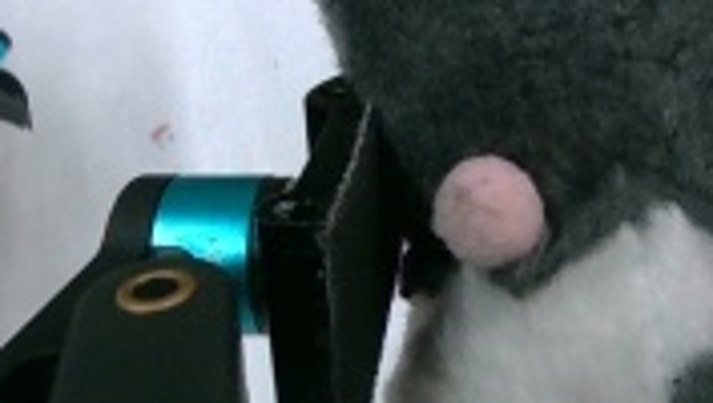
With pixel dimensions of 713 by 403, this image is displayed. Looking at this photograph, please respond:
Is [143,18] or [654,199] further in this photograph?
[143,18]

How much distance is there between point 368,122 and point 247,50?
30.0cm

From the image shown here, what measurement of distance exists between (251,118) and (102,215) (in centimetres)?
6.8

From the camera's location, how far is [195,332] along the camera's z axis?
0.222 ft

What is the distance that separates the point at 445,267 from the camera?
9.4 centimetres

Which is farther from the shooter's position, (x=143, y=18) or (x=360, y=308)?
(x=143, y=18)

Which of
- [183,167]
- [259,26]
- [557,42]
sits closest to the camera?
[557,42]

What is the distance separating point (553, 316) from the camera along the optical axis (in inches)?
3.29

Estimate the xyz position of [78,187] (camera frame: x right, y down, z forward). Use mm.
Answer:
(-109, -7, 371)

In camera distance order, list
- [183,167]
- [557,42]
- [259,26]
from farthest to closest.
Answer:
[259,26] > [183,167] > [557,42]

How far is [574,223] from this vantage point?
0.276 ft

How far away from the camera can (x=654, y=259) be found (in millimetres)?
81

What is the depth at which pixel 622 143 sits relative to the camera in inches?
3.23

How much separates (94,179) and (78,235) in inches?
0.99

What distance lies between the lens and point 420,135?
9.0 centimetres

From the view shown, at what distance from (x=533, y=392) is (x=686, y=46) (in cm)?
3.6

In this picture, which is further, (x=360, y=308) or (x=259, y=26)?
(x=259, y=26)

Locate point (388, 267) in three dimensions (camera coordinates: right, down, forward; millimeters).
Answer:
(4, 7, 98)

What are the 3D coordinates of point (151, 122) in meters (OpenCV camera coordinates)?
(-0.083, -0.034, 0.377)

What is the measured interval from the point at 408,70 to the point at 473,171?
0.040ft

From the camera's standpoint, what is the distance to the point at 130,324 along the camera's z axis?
0.069 meters

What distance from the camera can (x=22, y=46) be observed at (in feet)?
1.379
